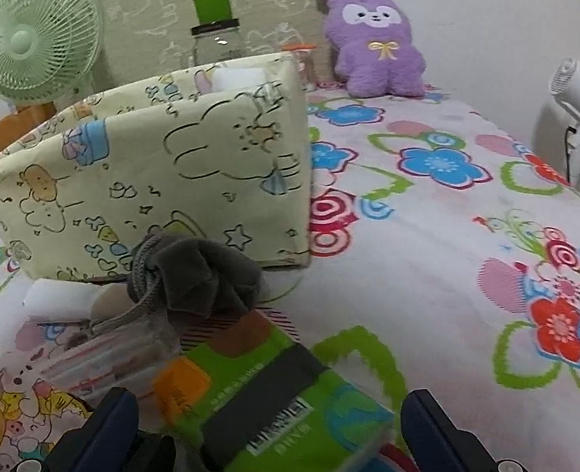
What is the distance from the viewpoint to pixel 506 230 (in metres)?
0.205

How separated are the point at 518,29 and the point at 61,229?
0.809 meters

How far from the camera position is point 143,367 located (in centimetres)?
12.5

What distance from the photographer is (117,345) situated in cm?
12.9

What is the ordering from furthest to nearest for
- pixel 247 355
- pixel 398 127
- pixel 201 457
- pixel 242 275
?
1. pixel 398 127
2. pixel 242 275
3. pixel 247 355
4. pixel 201 457

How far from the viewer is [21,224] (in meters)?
0.174

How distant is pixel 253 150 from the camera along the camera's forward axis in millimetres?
156

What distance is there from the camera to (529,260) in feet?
0.591

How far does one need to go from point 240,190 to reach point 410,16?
23.47 inches

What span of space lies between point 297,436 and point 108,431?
5.4 centimetres

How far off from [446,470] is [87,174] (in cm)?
19.0

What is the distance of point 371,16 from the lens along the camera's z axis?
48.0 centimetres

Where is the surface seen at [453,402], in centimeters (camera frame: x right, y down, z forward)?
(6.4, 6.1, 12.0)

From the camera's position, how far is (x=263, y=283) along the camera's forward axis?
19.1 centimetres

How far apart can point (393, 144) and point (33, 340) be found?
1.090 ft

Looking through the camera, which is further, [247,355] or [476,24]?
[476,24]

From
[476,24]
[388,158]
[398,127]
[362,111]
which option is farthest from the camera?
[476,24]

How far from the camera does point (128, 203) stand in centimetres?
17.3

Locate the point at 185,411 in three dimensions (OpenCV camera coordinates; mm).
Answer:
(-35, 57, 107)

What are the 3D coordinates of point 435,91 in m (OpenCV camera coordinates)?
(0.232, -0.238, 0.524)

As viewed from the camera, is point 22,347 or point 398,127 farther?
point 398,127

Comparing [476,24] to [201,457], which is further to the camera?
[476,24]

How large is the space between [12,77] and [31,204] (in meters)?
0.382
